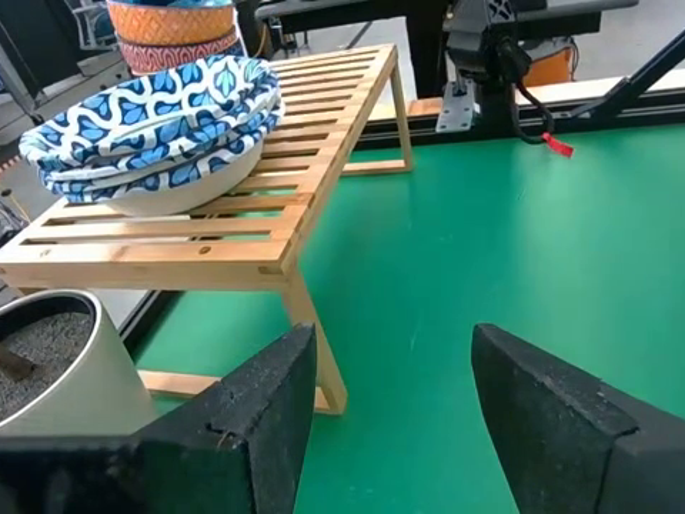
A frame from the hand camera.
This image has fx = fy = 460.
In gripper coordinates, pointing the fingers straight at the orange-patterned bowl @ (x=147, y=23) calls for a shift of 19.8 cm left and 11.7 cm up.
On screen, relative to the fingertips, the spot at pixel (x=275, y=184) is higher.
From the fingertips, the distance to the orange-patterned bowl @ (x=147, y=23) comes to 43.2 cm.
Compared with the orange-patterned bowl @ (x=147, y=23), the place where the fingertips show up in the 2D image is lower.
